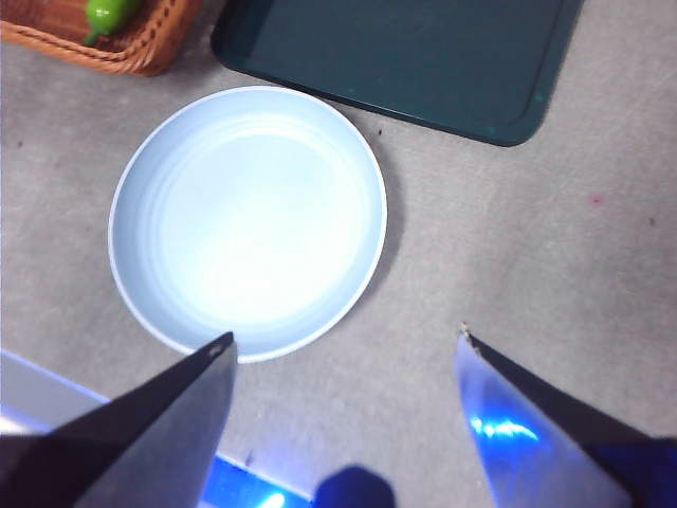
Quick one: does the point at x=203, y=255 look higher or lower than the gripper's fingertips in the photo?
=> Higher
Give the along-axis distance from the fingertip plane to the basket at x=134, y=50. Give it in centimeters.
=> 24.1 cm
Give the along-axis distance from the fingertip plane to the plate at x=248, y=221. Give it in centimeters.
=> 22.6 cm
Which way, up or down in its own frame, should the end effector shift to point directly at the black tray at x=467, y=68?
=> Up
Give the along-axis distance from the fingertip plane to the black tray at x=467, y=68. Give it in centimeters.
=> 26.8 cm
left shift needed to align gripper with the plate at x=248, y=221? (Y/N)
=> Y
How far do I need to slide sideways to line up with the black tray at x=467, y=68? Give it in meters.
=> 0.090 m to the right
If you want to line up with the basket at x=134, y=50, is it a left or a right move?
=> Left
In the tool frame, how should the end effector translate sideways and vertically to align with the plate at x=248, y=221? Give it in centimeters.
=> 7.3 cm to the left, 3.5 cm down
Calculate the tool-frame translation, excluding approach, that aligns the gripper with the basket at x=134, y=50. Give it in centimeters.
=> 14.5 cm to the left, 8.3 cm up
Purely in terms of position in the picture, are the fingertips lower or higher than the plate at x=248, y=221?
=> Lower
